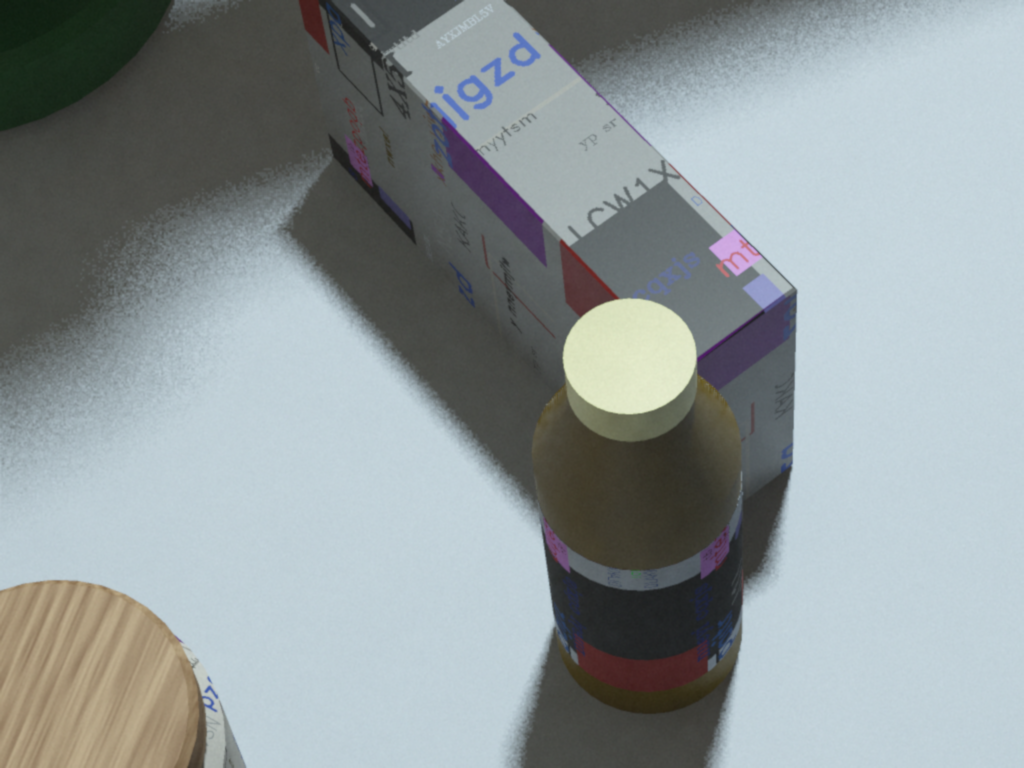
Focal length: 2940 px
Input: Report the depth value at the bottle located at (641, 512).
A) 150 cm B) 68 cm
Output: B
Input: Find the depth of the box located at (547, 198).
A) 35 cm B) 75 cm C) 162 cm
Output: B
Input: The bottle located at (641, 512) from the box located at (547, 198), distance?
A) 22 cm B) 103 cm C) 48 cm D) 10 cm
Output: D
